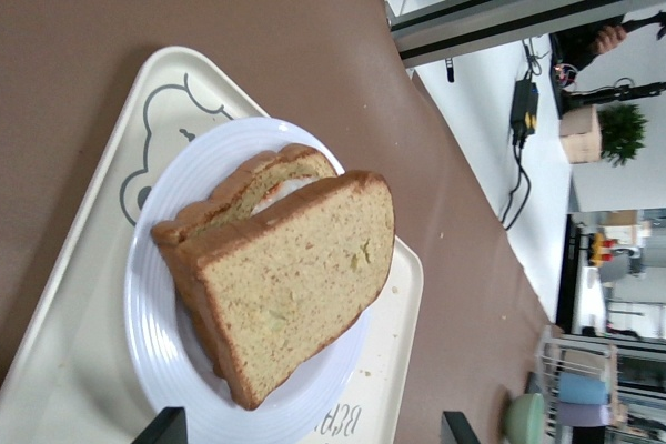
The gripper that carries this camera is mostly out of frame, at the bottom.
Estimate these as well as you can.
[INFO] left/right shift for the cream bear tray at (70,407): Left: 13 centimetres.
[INFO] jaw alignment to the plate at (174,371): Left: 8 centimetres, up: 0 centimetres.
[INFO] the plate offset from the fingertips along pointing direction: 6 centimetres.
